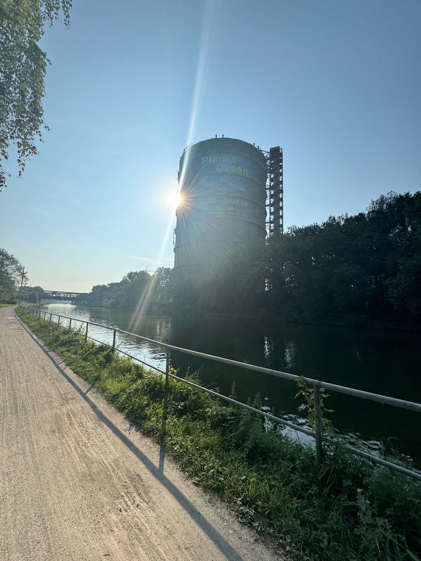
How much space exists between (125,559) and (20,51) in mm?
10597

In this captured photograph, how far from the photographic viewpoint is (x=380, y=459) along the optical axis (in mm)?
2646

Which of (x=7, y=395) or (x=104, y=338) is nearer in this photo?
(x=7, y=395)

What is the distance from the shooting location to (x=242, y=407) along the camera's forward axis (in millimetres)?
5117

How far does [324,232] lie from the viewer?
38688mm

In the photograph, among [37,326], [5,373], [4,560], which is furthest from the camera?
[37,326]

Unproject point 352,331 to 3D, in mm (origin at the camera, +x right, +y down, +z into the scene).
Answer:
(16122, 5734, 31109)

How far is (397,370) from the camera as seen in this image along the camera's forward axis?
45.3ft

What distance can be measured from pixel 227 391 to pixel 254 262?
4086 cm

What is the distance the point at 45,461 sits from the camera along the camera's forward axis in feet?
12.2

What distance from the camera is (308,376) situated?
41.1ft

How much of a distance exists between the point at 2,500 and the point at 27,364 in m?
7.24

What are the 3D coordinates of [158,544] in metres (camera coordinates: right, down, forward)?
(-0.46, 2.34, 2.44)

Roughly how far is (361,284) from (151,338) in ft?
90.6

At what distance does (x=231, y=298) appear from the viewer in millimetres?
53281

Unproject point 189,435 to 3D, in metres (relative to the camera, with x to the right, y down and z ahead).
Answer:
(-0.35, 2.50, 4.42)

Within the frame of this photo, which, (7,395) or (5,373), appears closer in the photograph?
(7,395)

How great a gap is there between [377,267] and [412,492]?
38.1m

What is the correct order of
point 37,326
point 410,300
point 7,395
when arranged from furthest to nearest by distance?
point 410,300
point 37,326
point 7,395

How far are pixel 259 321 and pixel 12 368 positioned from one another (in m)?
37.5

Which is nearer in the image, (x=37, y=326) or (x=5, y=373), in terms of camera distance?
(x=5, y=373)

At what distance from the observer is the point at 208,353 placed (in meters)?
16.6

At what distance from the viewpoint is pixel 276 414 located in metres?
7.92
